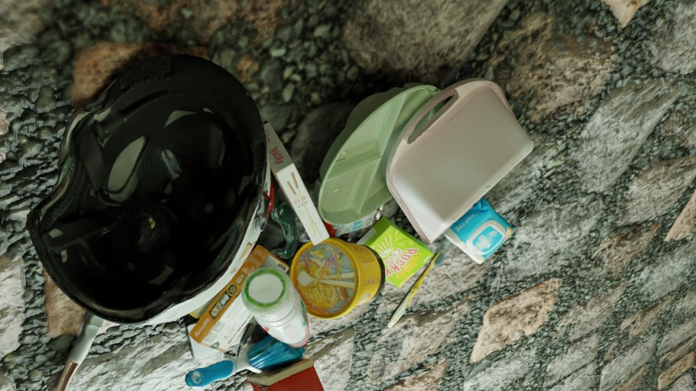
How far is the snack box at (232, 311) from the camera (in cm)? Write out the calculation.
Opposite edges: (269, 252), (206, 346)
True span across the line of sight ≈ 15.5 cm
Span in pixels = √((269 - 206)² + (346 - 252)²) = 113 px
Focal length ≈ 700 px
Distance = focal length × true span / span in pixels = 700 × 15.5 / 113 = 96.0 cm
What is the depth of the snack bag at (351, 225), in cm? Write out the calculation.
Opposite edges: (327, 229), (381, 216)
True span across the line of sight ≈ 8.4 cm
Span in pixels = √((381 - 327)² + (229 - 216)²) = 56 px
Distance = focal length × true span / span in pixels = 700 × 8.4 / 56 = 105.0 cm
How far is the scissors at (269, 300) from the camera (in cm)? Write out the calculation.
Opposite edges: (255, 269), (298, 347)
True span across the line of sight ≈ 13.2 cm
Span in pixels = √((298 - 255)² + (347 - 269)²) = 89 px
Distance = focal length × true span / span in pixels = 700 × 13.2 / 89 = 103.8 cm
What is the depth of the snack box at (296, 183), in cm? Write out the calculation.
Opposite edges: (263, 124), (322, 241)
True span across the line of sight ≈ 16.8 cm
Span in pixels = √((322 - 263)² + (241 - 124)²) = 131 px
Distance = focal length × true span / span in pixels = 700 × 16.8 / 131 = 89.8 cm
